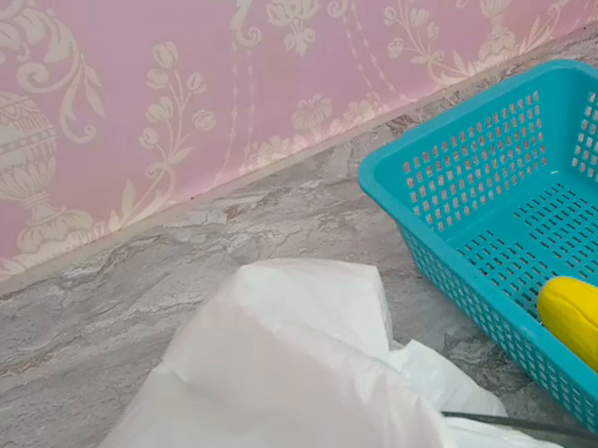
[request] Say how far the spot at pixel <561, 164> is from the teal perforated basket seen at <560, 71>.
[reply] about 0.090 m
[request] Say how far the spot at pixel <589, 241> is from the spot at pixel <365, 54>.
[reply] about 0.330 m
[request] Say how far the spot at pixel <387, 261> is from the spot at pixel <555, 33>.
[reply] about 0.476 m
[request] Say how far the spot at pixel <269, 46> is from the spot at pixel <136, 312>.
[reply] about 0.275 m
